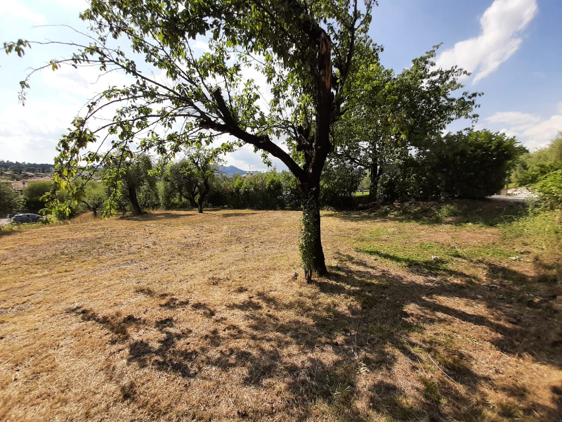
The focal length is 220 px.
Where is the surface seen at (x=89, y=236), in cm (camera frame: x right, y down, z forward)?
(-783, 105, 912)

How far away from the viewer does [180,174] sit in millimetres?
19516

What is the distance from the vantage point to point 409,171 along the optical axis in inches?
484

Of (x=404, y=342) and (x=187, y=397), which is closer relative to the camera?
(x=187, y=397)

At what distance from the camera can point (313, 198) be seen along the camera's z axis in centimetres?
429

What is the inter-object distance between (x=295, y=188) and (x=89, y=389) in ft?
50.2

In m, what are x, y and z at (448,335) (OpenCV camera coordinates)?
(2.08, 1.54, 2.77)

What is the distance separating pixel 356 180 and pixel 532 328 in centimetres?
1318

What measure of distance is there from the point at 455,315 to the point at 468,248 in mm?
3583

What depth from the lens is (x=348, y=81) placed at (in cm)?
421

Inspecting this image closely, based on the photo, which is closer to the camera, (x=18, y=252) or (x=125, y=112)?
(x=125, y=112)

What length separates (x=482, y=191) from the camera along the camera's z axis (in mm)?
9867

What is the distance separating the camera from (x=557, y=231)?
16.6 ft

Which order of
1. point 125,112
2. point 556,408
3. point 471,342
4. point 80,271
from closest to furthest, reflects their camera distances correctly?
point 556,408, point 471,342, point 125,112, point 80,271

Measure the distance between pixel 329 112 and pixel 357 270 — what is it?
335 cm

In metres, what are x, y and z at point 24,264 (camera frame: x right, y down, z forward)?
(-6.76, 1.40, 5.87)

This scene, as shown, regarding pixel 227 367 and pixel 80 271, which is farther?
pixel 80 271

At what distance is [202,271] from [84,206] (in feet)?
79.2

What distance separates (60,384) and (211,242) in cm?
601

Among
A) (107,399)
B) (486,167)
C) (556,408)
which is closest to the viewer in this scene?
(556,408)

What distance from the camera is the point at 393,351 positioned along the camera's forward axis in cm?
255

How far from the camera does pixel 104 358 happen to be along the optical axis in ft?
8.43

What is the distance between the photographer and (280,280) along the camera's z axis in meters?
4.60
